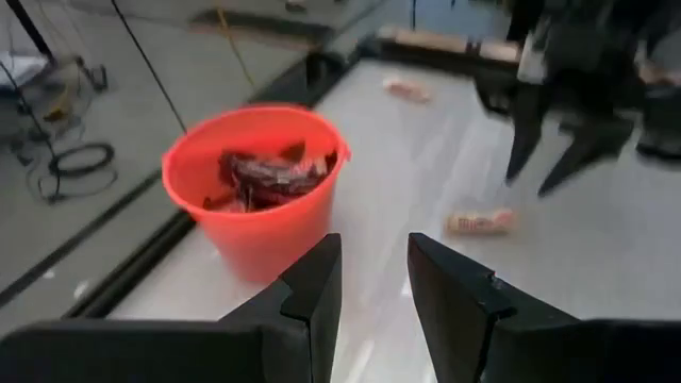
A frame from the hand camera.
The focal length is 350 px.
<question>In the approach direction, what's the distance between the fingertips and the orange bucket at (255, 186)?</question>
<answer>17.8 cm.</answer>
<question>How far must the arm move sideways so the gripper is aligned with the orange bucket at (255, 186)?</question>
<answer>Left by 8.4 cm.</answer>
